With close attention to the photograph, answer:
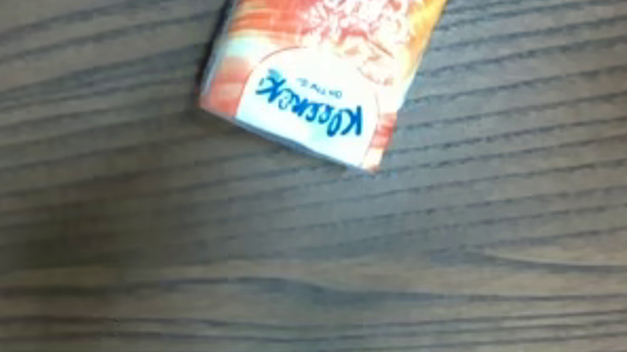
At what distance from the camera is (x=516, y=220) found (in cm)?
22.6

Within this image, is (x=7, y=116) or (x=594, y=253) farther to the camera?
(x=594, y=253)

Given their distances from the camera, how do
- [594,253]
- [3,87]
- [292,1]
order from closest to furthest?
1. [292,1]
2. [3,87]
3. [594,253]

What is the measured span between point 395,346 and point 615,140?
99 millimetres

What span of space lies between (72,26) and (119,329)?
96 millimetres

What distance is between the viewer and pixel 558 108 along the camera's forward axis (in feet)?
0.74

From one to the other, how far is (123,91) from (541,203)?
0.14m

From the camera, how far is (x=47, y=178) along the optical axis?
0.21 meters

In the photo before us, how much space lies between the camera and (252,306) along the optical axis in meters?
0.22

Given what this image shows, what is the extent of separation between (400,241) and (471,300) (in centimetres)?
3.2

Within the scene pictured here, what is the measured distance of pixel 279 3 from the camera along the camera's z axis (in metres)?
0.18

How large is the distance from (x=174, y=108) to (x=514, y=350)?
5.44 inches

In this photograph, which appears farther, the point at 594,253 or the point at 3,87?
the point at 594,253

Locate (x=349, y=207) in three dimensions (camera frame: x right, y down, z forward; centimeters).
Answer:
(1.1, 1.0, 22.1)

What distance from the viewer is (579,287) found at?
231 mm

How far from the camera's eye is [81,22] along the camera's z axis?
20.8cm

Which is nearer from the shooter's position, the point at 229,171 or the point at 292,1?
the point at 292,1

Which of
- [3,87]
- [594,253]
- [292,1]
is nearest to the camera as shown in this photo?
[292,1]

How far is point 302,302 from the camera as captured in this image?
22.2 centimetres

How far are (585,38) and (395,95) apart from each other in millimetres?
76

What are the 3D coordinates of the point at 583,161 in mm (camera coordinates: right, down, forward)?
(88, -4, 227)

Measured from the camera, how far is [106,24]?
209 mm

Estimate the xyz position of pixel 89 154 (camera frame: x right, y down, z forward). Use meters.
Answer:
(-0.069, -0.006, 0.212)
